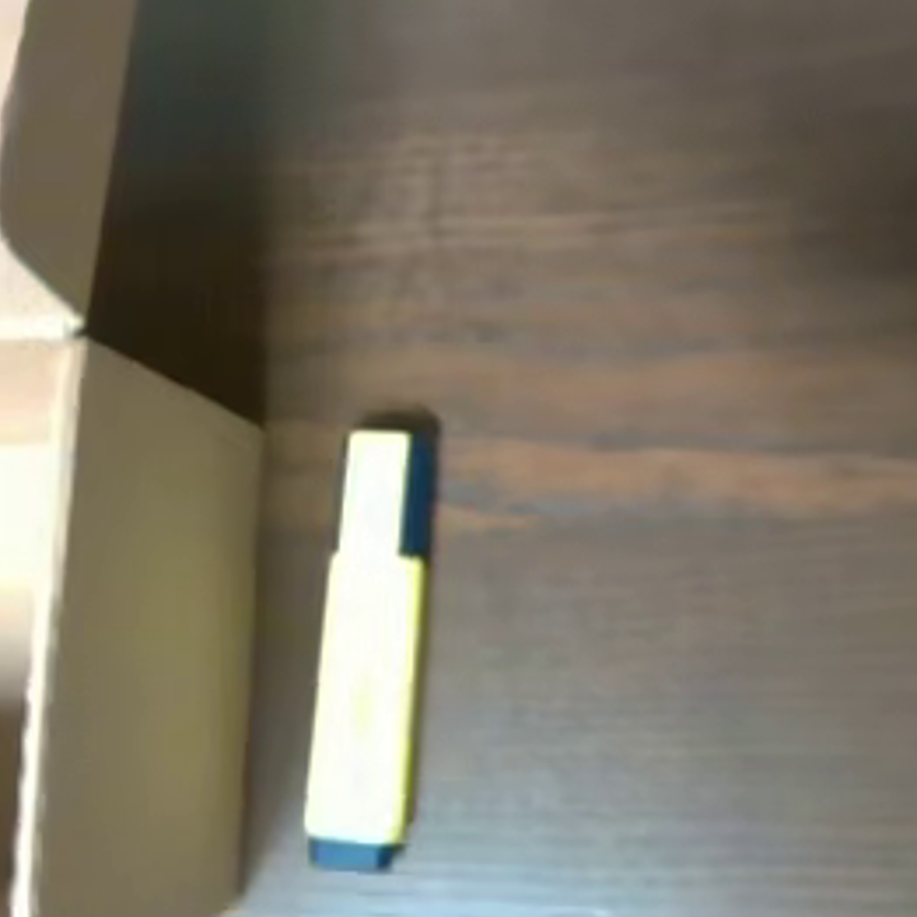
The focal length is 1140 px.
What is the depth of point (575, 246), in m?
0.315
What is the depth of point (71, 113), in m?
0.237
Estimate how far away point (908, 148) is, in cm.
30.2
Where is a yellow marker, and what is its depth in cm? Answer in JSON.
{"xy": [372, 603], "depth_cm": 30.3}
